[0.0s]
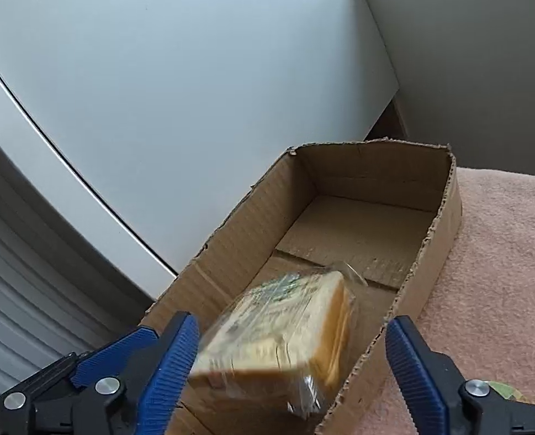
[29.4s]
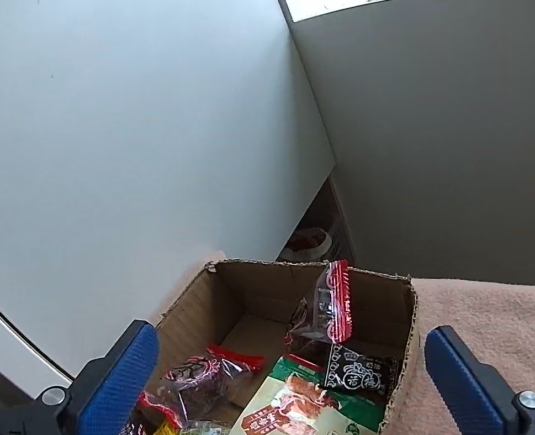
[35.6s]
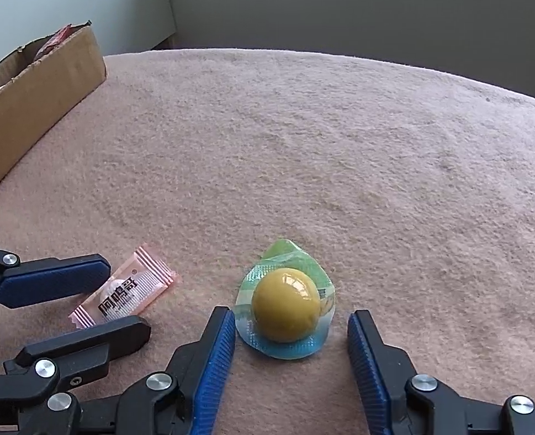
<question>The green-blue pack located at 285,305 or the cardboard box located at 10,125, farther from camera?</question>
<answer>the cardboard box</answer>
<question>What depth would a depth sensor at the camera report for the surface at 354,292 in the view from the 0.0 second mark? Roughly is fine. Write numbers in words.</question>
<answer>twenty-four centimetres</answer>
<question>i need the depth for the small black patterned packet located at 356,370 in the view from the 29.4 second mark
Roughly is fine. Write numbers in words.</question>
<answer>eighteen centimetres</answer>
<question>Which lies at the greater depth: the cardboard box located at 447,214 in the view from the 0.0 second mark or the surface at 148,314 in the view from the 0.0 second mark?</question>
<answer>the surface at 148,314 in the view from the 0.0 second mark</answer>
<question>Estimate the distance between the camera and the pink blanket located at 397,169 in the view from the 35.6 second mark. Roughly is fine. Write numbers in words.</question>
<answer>seventeen centimetres</answer>
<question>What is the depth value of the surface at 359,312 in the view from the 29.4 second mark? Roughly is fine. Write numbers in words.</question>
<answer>twenty-one centimetres</answer>
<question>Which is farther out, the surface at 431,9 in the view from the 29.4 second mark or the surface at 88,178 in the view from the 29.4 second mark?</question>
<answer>the surface at 431,9 in the view from the 29.4 second mark</answer>
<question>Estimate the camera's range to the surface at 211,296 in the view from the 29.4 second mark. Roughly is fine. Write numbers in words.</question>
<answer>twenty-six centimetres</answer>
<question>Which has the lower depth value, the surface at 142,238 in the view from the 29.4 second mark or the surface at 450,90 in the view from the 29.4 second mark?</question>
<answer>the surface at 142,238 in the view from the 29.4 second mark</answer>
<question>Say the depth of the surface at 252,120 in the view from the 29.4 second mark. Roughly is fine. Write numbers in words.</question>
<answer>forty-nine centimetres</answer>
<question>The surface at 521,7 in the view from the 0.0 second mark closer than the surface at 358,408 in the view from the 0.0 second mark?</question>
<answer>no</answer>
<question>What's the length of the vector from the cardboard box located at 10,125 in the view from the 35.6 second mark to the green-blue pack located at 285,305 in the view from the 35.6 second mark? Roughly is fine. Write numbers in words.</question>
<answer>twenty-six centimetres</answer>
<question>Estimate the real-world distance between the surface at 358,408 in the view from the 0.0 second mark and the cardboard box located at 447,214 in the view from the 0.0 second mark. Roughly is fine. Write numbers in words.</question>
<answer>thirteen centimetres</answer>
